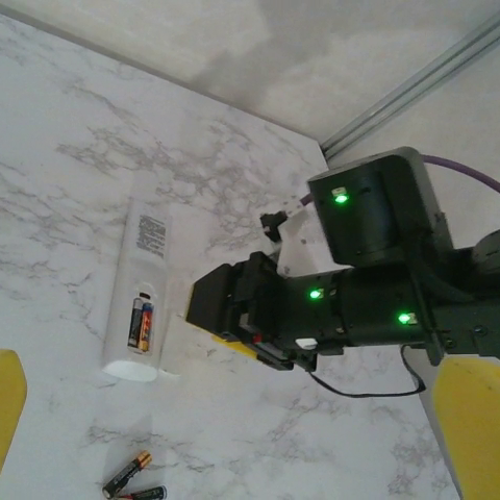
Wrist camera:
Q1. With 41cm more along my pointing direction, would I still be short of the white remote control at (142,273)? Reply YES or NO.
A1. NO

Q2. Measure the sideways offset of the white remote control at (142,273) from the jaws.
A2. 3.3in to the left

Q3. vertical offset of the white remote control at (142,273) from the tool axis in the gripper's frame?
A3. 5.5in down

